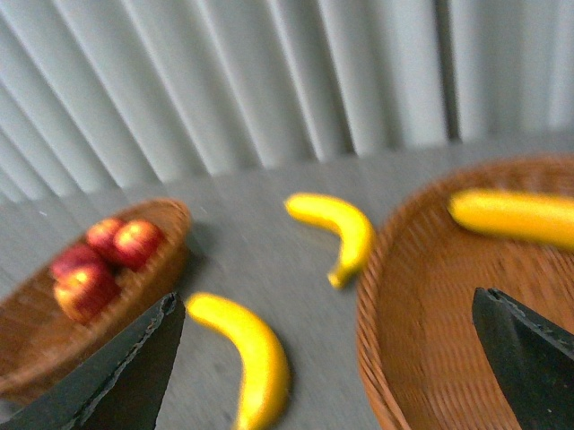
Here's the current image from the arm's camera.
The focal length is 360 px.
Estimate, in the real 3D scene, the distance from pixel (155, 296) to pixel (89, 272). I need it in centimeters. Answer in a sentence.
Going straight from pixel (155, 296) to pixel (89, 272) covers 8.9 cm.
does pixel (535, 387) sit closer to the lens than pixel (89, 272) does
yes
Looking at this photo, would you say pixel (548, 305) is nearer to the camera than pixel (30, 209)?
yes
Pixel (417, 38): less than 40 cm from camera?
no
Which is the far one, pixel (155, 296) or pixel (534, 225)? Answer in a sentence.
Looking at pixel (155, 296) and pixel (534, 225), the one further back is pixel (155, 296).
